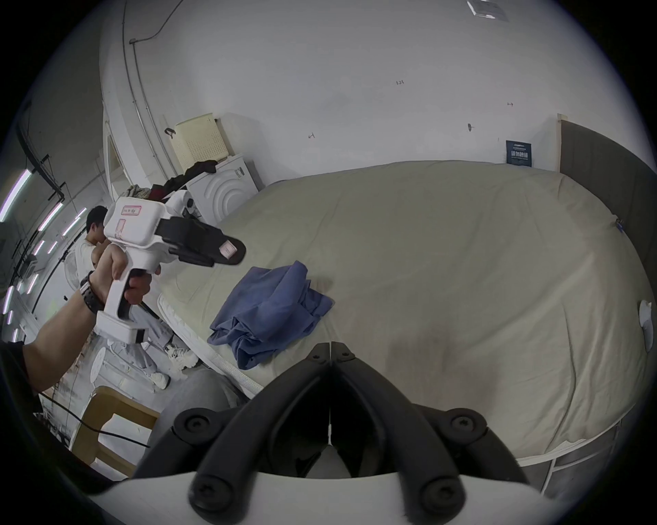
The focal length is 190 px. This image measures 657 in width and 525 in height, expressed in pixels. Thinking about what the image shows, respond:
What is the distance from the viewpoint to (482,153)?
0.735 m

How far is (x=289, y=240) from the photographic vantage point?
0.593 m

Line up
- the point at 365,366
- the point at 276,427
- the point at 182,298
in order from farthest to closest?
the point at 182,298, the point at 365,366, the point at 276,427

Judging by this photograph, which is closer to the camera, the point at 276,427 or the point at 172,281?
the point at 276,427

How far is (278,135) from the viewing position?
3.993 ft

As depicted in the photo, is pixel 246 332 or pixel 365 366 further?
pixel 246 332

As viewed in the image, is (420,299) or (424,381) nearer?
(424,381)

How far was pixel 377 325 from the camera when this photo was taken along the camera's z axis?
0.297m

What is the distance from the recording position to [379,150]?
1023 millimetres

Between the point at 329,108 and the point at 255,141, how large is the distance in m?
0.713

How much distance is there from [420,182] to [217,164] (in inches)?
51.65

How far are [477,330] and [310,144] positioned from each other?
1.369 meters

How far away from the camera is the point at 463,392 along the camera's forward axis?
0.173 m

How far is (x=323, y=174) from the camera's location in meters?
1.125

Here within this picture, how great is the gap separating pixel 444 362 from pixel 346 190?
730mm

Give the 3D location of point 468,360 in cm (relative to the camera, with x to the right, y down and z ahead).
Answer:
(19.3, 13.4, 20.1)

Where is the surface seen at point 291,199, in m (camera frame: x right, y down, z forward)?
(-0.183, -0.308, 0.907)

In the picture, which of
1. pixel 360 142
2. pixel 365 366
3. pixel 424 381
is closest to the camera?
pixel 365 366

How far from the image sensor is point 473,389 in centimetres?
17.0

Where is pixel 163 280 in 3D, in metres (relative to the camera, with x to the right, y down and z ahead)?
(-0.834, 0.091, 0.751)

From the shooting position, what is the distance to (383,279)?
1.197ft

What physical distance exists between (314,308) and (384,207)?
38.9cm

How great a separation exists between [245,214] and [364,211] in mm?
697
